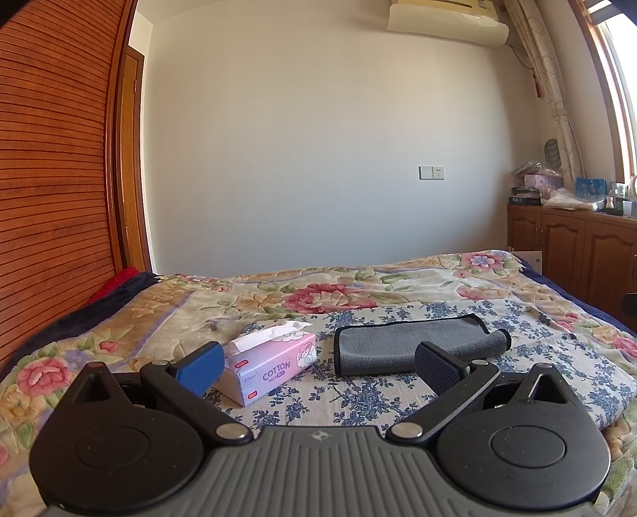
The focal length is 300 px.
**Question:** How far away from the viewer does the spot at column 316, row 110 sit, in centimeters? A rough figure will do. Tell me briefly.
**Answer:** The range from the camera to the spot at column 316, row 110 is 165 centimeters.

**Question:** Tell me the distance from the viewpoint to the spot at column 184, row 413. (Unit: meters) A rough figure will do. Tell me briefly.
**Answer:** The camera is separated from the spot at column 184, row 413 by 0.07 meters.

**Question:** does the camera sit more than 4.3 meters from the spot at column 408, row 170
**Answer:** no

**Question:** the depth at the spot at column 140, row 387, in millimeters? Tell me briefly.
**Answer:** The camera sees the spot at column 140, row 387 at a depth of 82 millimeters.

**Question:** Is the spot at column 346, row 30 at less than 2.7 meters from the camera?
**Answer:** yes

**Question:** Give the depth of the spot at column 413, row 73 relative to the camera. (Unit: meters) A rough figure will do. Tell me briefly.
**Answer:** The spot at column 413, row 73 appears at a camera distance of 1.56 meters.

